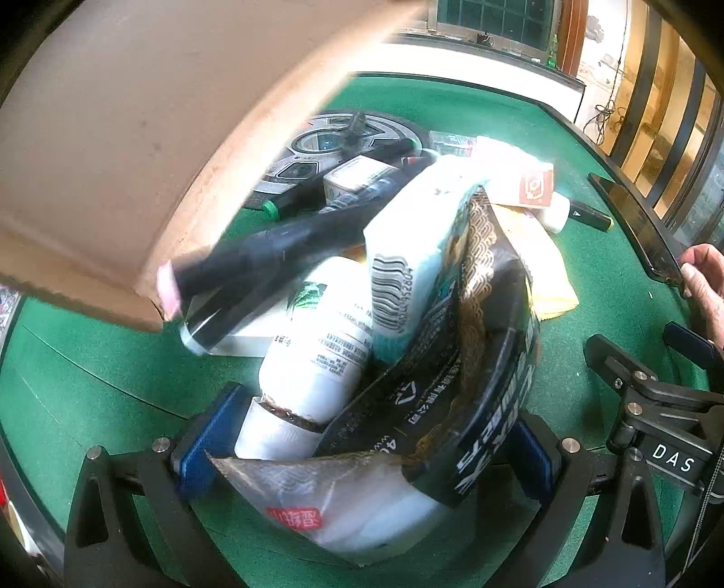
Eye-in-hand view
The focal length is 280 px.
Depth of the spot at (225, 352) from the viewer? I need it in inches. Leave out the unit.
5.1
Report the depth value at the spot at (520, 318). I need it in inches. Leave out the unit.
2.4
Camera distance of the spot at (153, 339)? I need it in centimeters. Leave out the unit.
13.9
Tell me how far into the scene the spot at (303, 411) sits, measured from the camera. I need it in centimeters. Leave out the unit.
8.9
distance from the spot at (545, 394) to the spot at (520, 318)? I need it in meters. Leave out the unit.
0.098
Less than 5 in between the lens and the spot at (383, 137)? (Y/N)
N
